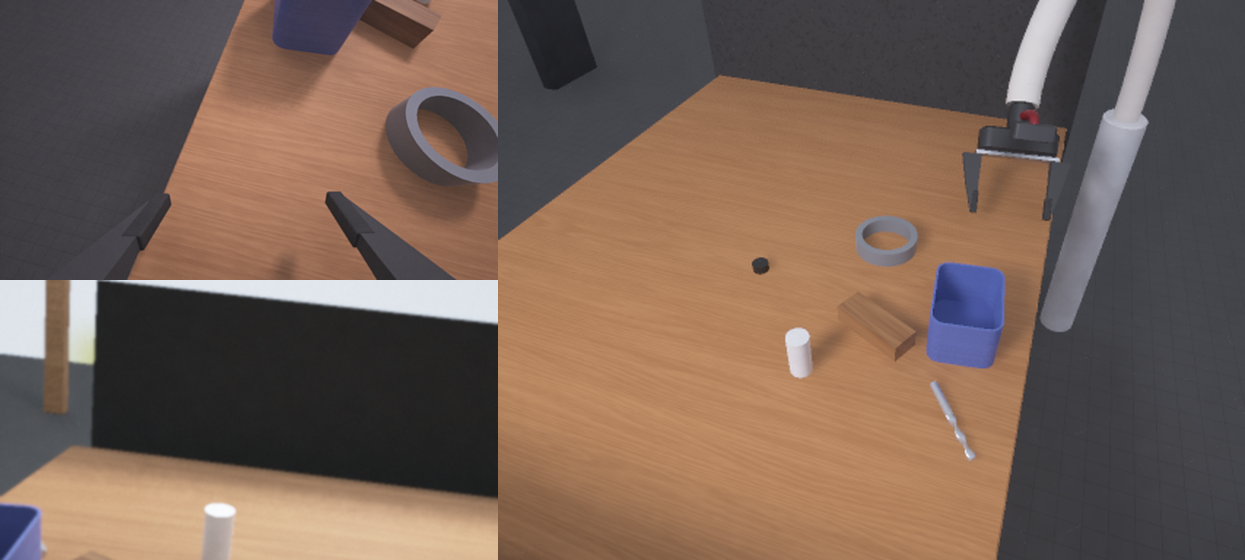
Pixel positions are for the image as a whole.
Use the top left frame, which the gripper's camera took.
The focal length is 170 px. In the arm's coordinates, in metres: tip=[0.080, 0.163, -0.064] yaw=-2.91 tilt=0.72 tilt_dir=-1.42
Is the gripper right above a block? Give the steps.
Block: at (402, 20)
Going straight down, the gripper lands at: (246, 200)
Gap right in the image ≈ 0.199 m
Gap up in the image ≈ 0.215 m
Image right, in the arm's axes = (cos(yaw), sin(yaw)) = (cos(-2.91), sin(-2.91)) = (-0.973, -0.230)
Image up, in the arm's axes = (-sin(yaw), cos(yaw)) = (0.230, -0.973)
Move = gap right * image right + gap up * image up = 0.199 * (-0.973, -0.230) + 0.215 * (0.230, -0.973) = (-0.144, -0.255) m
New position = tip + move = (0.080, 0.163) + (-0.144, -0.255) = (-0.064, -0.092) m
Distance to move = sqrt((-0.144)^2 + (-0.255)^2) = 0.293 m
Lined up (within 0.02 m)? 0.293 >= 0.02, so no
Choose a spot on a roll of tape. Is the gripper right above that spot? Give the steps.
Roll of tape: at (464, 121)
Going straight down, the gripper lands at: (246, 200)
Gap right in the image ≈ 0.229 m
Gap up in the image ≈ 0.077 m
Image right, in the arm's axes = (cos(yaw), sin(yaw)) = (cos(-2.91), sin(-2.91)) = (-0.973, -0.230)
Image up, in the arm's axes = (-sin(yaw), cos(yaw)) = (0.230, -0.973)
Move = gap right * image right + gap up * image up = 0.229 * (-0.973, -0.230) + 0.077 * (0.230, -0.973) = (-0.205, -0.128) m
New position = tip + move = (0.080, 0.163) + (-0.205, -0.128) = (-0.125, 0.035) m
Distance to move = sqrt((-0.205)^2 + (-0.128)^2) = 0.242 m
Lined up (within 0.02 m)? 0.242 >= 0.02, so no
